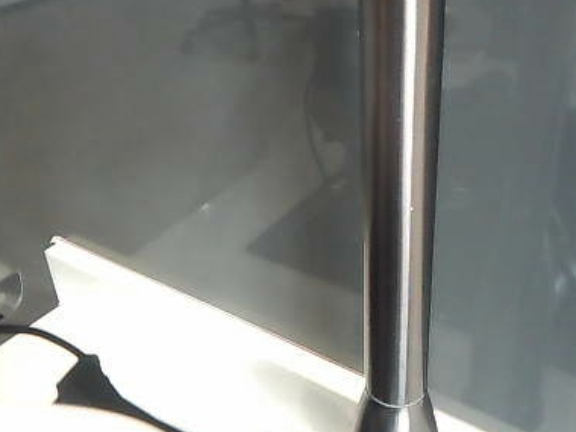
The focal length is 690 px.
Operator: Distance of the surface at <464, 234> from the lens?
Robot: about 30.1 centimeters
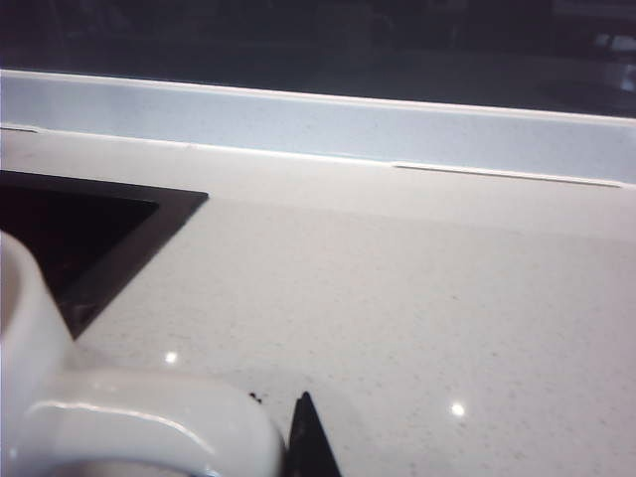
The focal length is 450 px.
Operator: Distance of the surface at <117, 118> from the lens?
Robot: about 42.8 centimeters
